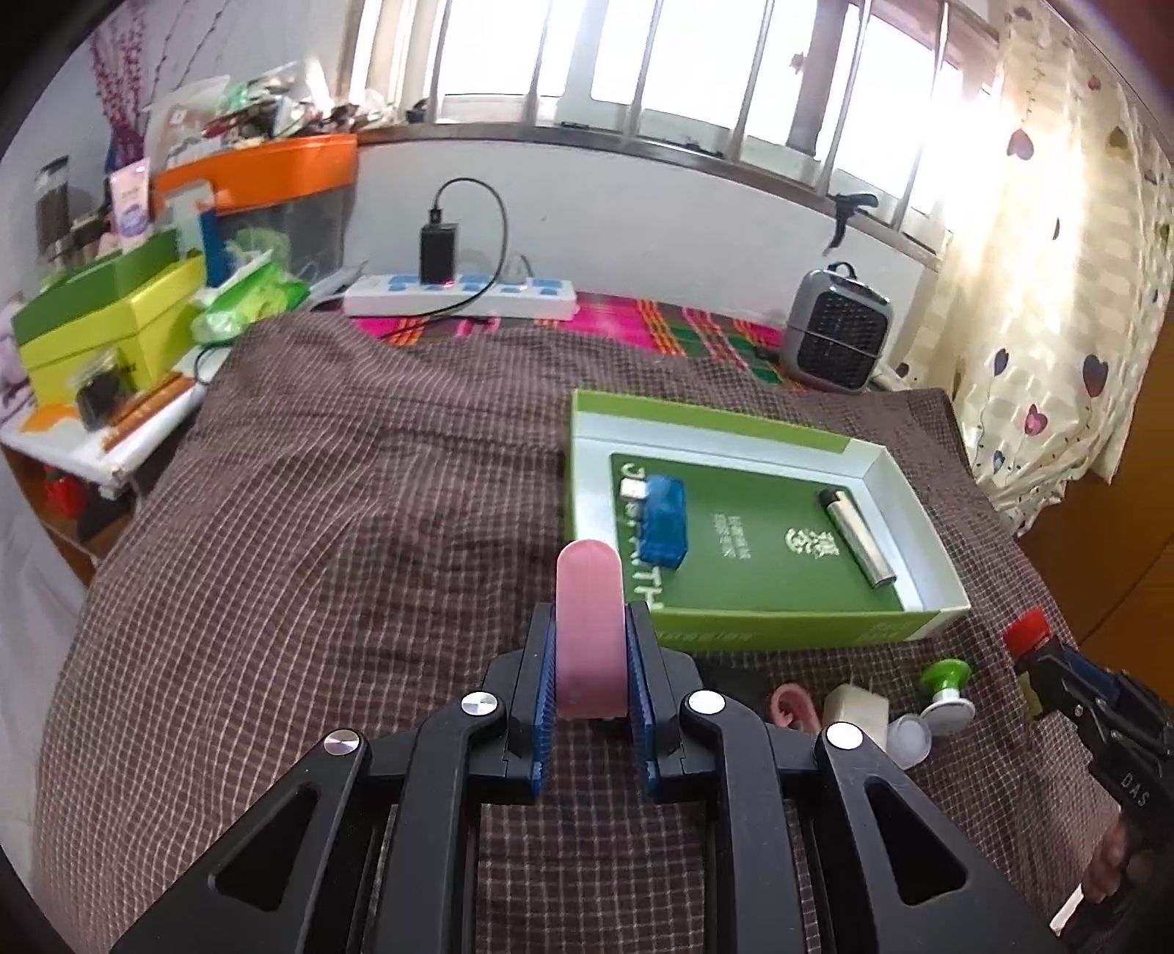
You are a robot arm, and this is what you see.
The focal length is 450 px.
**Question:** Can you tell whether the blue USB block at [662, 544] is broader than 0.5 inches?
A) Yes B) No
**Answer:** A)

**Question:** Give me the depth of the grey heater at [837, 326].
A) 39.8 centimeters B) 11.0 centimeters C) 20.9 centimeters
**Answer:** A)

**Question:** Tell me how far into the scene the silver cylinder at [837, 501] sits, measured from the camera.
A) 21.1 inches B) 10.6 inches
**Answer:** B)

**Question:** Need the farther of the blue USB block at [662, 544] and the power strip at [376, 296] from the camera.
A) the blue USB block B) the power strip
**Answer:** B)

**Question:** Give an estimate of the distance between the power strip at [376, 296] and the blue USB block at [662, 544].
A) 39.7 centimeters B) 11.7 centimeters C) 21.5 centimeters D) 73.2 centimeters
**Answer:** A)

